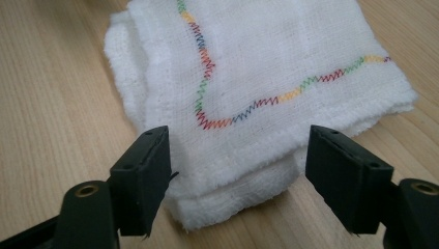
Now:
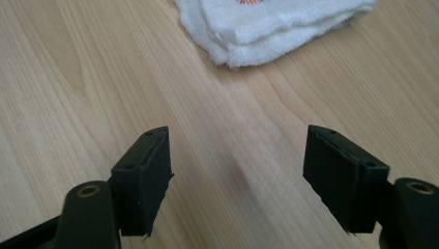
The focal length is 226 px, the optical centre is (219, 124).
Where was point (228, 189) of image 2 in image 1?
hidden
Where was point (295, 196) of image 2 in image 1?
hidden
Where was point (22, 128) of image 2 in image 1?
hidden
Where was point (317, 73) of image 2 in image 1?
[418, 74]
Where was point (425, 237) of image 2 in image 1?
on the gripper
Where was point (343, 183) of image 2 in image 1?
on the gripper
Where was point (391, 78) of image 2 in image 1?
out of view
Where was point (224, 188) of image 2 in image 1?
hidden
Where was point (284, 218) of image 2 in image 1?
hidden
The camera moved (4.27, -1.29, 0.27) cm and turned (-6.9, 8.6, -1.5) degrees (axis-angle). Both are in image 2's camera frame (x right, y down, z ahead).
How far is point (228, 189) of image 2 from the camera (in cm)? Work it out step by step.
In image 1: hidden, so can't triangulate
Depth by eye ≈ 12.8 cm
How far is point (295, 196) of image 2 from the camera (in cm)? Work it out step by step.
In image 1: hidden, so can't triangulate
Depth by eye ≈ 13.7 cm
